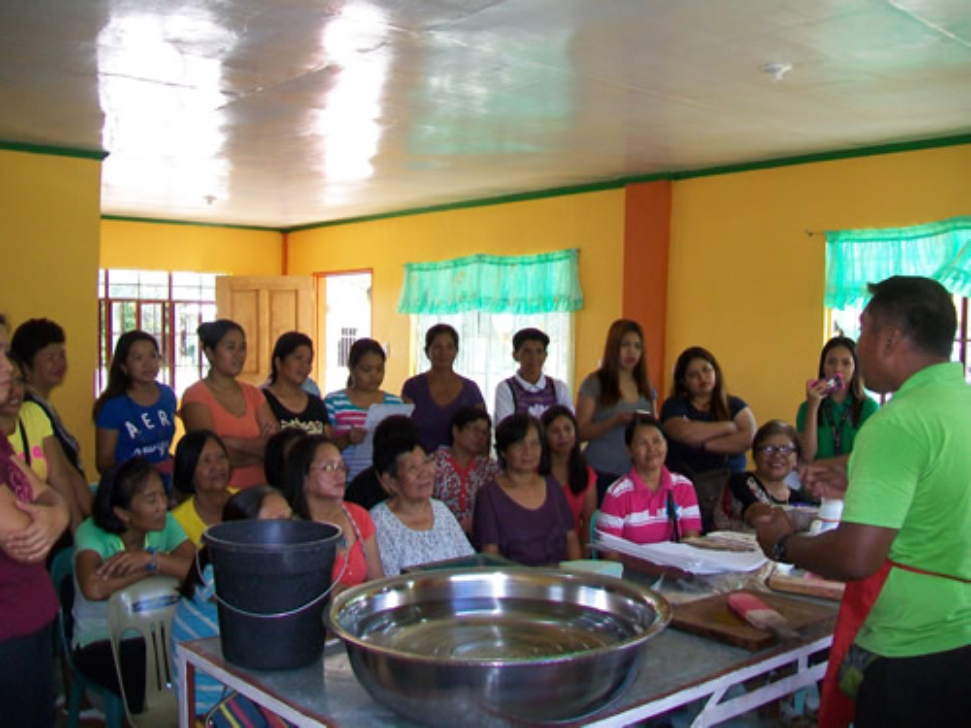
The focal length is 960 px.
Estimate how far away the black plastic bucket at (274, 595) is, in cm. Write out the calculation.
Opposite edges: (274, 520), (274, 671)
True size: about 26.8 cm
Size in pixels = 671 - 520 = 151 px
Distance = focal length * true size / size in pixels = 960 * 26.8 / 151 = 170.4 cm
